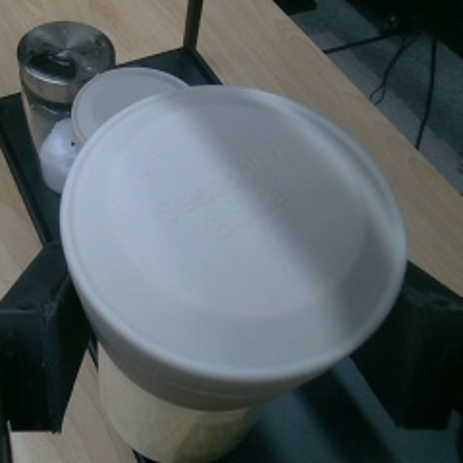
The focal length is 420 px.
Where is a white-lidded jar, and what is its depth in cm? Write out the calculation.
Position in the image: (232, 230)
Opposite edges: (84, 302), (401, 222)
Apparent span = sqrt((401 - 84)^2 + (302 - 222)^2) = 327 px
Physical span ≈ 5.5 cm
Depth = focal length * physical span / apparent span = 420 * 5.5 / 327 = 7.1 cm
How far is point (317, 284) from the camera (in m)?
0.065
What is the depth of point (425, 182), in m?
0.376
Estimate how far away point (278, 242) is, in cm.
6.8
